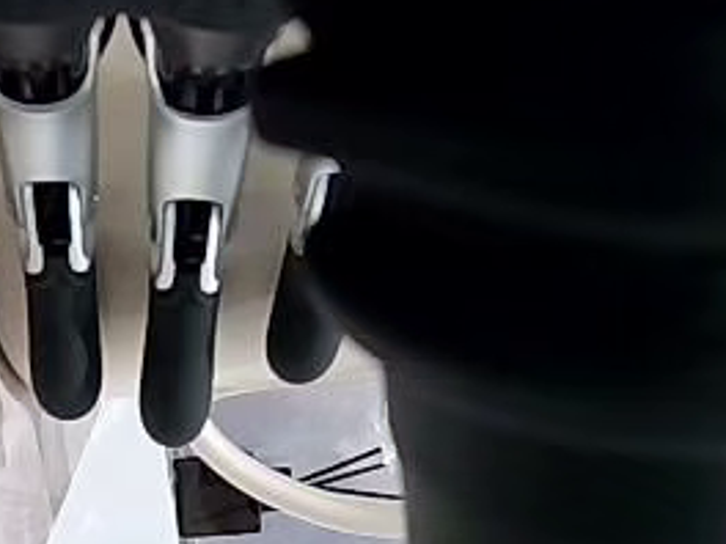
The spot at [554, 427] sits seven centimetres from the camera.
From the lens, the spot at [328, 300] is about eight centimetres away.
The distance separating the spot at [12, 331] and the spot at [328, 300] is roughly thirteen centimetres.
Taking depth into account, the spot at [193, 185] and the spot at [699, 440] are ten centimetres apart.
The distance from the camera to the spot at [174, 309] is sixteen centimetres.
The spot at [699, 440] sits seven centimetres from the camera.
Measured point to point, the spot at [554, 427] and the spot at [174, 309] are ten centimetres apart.
